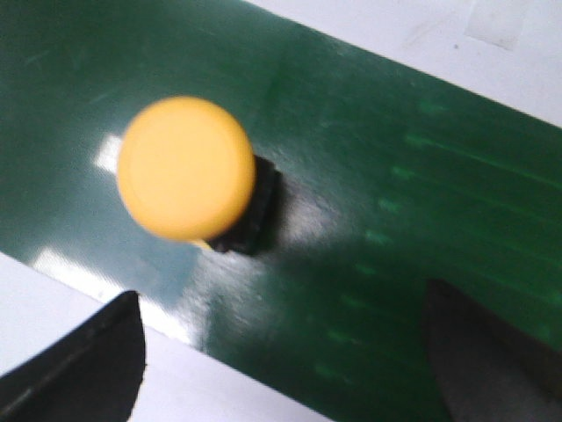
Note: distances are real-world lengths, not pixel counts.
Going straight from the point at (x=288, y=50) to the point at (x=133, y=281) covers 4.8 inches.
The point at (x=288, y=50) sits 7.6 inches from the camera.
The real-world distance between the point at (x=284, y=67) and the point at (x=323, y=192) is approximately 2.3 inches.
